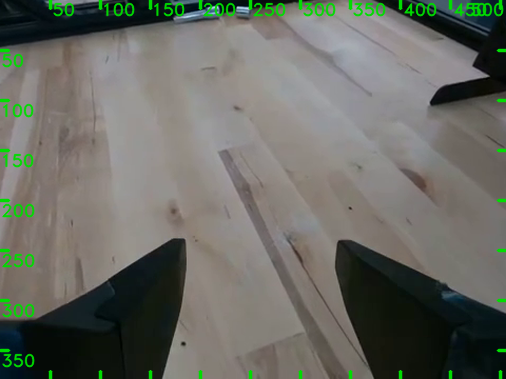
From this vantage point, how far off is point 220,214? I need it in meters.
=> 0.245
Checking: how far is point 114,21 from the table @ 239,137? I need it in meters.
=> 0.329
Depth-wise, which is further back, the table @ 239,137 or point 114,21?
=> point 114,21
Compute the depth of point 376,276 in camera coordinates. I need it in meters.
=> 0.083
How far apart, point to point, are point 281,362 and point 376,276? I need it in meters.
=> 0.115
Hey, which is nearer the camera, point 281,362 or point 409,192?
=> point 281,362
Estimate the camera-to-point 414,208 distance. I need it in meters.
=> 0.253
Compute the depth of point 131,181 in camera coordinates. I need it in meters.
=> 0.267
